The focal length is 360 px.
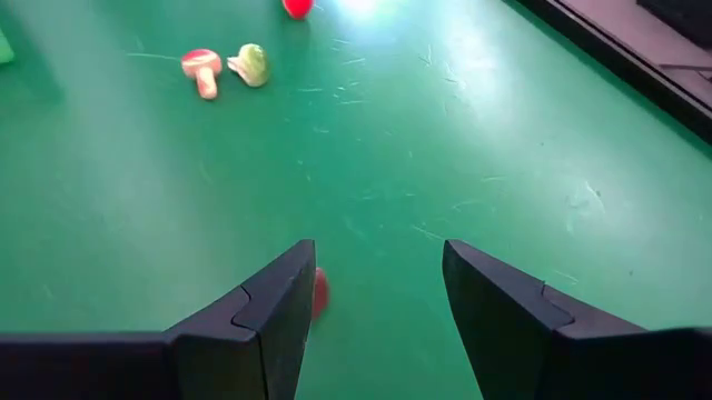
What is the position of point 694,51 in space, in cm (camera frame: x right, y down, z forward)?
(175.9, -76.0, 185.9)

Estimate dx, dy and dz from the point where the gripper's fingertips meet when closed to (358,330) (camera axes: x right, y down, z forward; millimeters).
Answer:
(-8, 54, 89)

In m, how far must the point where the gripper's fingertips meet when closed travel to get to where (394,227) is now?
0.12

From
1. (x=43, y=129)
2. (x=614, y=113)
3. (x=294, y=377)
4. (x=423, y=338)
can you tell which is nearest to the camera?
(x=294, y=377)

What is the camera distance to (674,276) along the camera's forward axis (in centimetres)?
23.7

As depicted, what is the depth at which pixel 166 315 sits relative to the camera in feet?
0.63

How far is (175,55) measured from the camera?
0.956 ft

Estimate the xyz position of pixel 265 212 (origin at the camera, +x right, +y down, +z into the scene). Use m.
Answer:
(-0.056, 0.009, 0.229)

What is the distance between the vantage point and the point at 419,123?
0.922ft

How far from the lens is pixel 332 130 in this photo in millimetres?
268

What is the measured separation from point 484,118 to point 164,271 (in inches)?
9.97

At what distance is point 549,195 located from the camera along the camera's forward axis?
25.9cm

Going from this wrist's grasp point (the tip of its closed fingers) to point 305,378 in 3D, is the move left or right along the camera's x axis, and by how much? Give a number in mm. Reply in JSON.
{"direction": "left", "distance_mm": 36}

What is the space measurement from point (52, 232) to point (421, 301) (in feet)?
0.71

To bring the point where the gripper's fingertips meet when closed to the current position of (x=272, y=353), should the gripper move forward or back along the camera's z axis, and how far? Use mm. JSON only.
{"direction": "back", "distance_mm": 44}

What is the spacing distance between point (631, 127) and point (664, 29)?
2.35 metres

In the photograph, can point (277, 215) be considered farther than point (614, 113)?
No

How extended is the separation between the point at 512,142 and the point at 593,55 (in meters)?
0.16

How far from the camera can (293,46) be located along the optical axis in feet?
1.02

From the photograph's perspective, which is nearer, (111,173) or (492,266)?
(492,266)

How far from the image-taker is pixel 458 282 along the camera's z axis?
9.5 centimetres

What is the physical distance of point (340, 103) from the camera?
0.28 meters

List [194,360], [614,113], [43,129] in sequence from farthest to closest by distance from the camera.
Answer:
[614,113], [43,129], [194,360]

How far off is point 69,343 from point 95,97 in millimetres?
291

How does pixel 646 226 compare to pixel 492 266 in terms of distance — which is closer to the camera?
pixel 492 266

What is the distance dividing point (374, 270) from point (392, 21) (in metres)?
0.25

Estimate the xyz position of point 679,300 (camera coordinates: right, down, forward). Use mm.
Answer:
(206, 65, 228)
